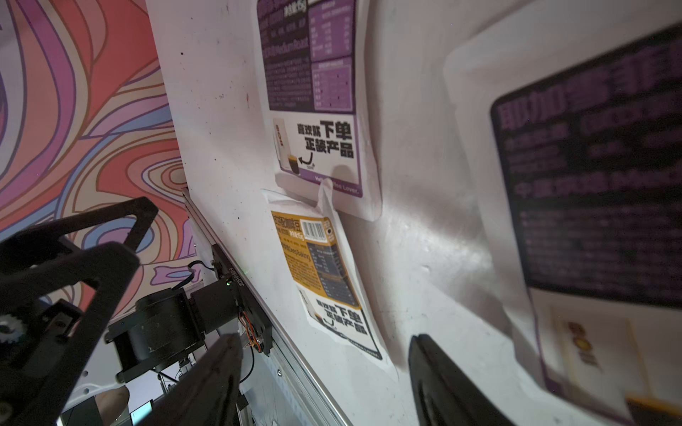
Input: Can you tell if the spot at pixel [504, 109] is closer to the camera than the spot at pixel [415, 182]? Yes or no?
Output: Yes
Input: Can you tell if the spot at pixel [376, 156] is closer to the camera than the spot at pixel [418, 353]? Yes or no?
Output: No
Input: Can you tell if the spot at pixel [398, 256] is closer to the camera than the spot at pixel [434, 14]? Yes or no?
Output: No
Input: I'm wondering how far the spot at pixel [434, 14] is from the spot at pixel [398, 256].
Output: 9.9 cm
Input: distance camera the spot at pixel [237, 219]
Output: 32.2 cm
